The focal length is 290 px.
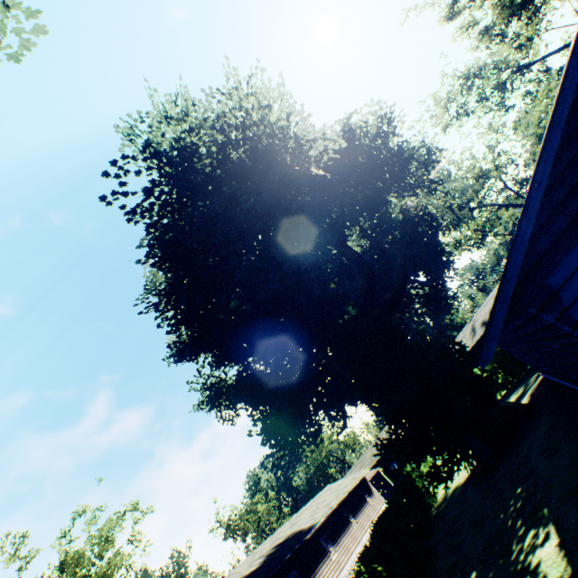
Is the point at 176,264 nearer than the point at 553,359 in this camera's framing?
No

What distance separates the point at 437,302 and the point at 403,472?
12312 mm

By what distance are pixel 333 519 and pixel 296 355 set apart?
1911 cm

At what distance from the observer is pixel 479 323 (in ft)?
114

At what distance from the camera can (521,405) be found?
1650 cm

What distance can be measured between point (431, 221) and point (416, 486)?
19.7m

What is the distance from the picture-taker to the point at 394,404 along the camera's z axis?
53.3 ft

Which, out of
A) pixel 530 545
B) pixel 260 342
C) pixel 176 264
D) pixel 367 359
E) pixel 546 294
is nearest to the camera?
pixel 546 294

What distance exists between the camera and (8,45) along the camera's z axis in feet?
19.5

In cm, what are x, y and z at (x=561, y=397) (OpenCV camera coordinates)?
(1275, 510, 1353)

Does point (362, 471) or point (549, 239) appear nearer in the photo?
point (549, 239)

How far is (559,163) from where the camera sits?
199 inches

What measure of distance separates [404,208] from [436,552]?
22.2m

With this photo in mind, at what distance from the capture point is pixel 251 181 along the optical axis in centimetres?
1173

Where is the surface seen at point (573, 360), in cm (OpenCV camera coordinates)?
(663, 167, 673)

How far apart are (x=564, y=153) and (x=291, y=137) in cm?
892

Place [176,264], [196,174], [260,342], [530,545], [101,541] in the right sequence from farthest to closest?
1. [101,541]
2. [260,342]
3. [176,264]
4. [196,174]
5. [530,545]

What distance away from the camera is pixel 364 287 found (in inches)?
742

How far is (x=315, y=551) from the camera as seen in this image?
23.0 meters

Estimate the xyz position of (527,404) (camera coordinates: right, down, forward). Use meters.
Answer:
(13.59, 6.55, 16.44)

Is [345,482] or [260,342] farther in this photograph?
[345,482]

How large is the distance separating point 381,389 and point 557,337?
12.9m

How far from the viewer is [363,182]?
18.2m
